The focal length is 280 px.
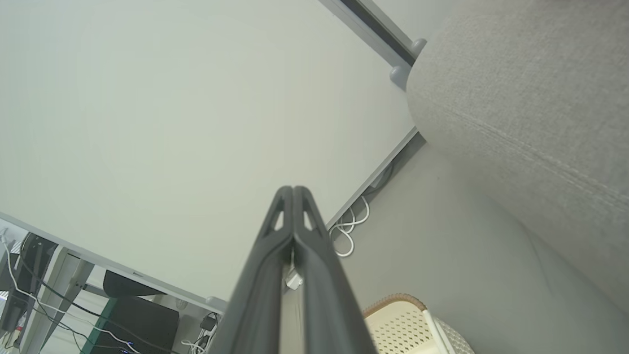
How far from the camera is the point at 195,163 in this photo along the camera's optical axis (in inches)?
29.70

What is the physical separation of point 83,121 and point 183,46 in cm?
32.5

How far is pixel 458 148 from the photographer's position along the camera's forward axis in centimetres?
33.5

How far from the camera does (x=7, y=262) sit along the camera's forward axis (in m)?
0.816

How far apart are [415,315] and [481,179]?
29.0 cm

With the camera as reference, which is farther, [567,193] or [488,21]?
[488,21]

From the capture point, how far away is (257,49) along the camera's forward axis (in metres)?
0.654

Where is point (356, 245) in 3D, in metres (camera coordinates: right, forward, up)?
(0.131, 0.881, -0.217)

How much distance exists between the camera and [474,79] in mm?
297

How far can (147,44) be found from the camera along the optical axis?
0.607m

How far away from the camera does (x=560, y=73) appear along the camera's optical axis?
0.212 meters

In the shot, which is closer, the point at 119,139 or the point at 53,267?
the point at 119,139

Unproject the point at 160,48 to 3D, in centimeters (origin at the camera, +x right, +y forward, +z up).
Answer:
(-35.7, 61.5, 30.0)

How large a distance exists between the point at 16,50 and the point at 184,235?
2.038ft

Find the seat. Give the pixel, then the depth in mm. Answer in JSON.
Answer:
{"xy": [546, 91], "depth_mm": 219}

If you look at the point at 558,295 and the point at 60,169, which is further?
the point at 60,169

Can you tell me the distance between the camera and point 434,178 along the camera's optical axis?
0.773 m

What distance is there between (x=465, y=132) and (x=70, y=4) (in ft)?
2.620
